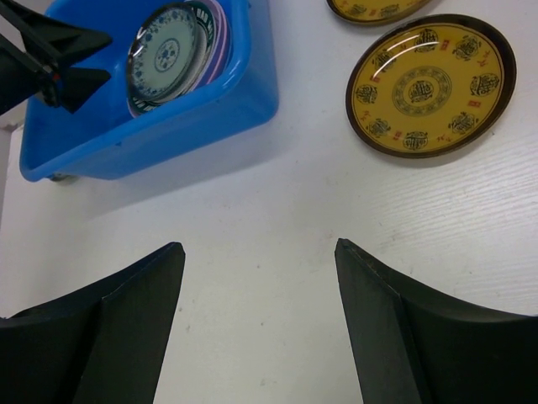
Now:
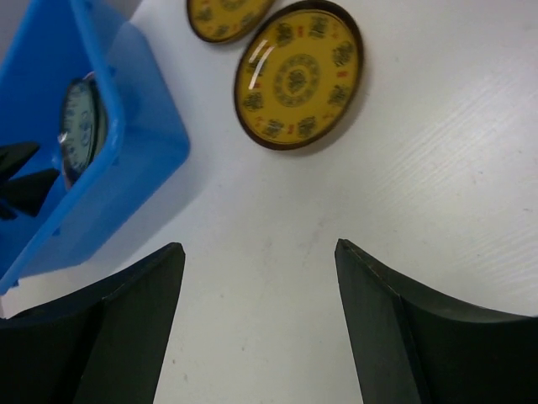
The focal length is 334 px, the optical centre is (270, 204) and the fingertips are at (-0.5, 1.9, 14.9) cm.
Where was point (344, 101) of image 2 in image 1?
[467, 131]
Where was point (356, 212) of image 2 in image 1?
[435, 240]
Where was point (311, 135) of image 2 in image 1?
[418, 150]
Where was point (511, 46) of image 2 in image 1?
out of view
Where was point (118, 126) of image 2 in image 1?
[240, 66]
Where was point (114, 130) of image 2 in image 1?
[235, 69]
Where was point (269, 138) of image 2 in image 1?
[372, 136]
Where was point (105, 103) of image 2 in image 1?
[234, 34]
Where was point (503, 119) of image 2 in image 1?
out of view
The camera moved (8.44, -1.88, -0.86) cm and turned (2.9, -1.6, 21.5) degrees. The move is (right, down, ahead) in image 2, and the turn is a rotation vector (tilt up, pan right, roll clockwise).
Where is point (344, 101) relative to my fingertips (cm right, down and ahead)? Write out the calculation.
In image 1: (467, 131)
Lens distortion: small
Without the rotation = (467, 131) rotated by (-2.9, 1.6, -21.5) degrees = (439, 79)
Shift in x = 439 - 344 = 95 px
Pixels from centre = 439 - 270 = 169 px
Depth = (focal length * move right - pixels from centre * move ahead) / shift = (334 * 8.44 - 169 * (-0.86)) / 95 = (2818.96 - (-145.34)) / 95 = 2964.3 / 95 = 31.2 cm
Right of the camera = (x - centre x) * depth / focal length = (344 - 270) * 31.2 / 334 = 6.9 cm
Down from the camera = (y - centre y) * depth / focal length = (101 - 204) * 31.2 / 334 = -9.6 cm
Offset = (right, down, depth) - fingertips = (6.9, -9.6, 31.2) - (-0.5, 1.9, 14.9) = (7.4, -11.5, 16.3) cm
Would the fingertips close on that exact spot? no
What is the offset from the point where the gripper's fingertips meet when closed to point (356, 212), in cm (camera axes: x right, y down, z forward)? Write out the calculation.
In image 1: (435, 240)
Lens distortion: small
Without the rotation = (435, 240) rotated by (-2.9, 1.6, -21.5) degrees = (452, 191)
Shift in x = 452 - 356 = 96 px
Pixels from centre = 452 - 270 = 182 px
Depth = (focal length * move right - pixels from centre * move ahead) / shift = (334 * 8.44 - 182 * (-0.86)) / 96 = (2818.96 - (-156.52)) / 96 = 2975.48 / 96 = 31.0 cm
Right of the camera = (x - centre x) * depth / focal length = (356 - 270) * 31.0 / 334 = 8.0 cm
Down from the camera = (y - centre y) * depth / focal length = (212 - 204) * 31.0 / 334 = 0.7 cm
Offset = (right, down, depth) - fingertips = (8.0, 0.7, 31.0) - (-0.5, 1.9, 14.9) = (8.5, -1.2, 16.1) cm
Would the fingertips close on that exact spot? no
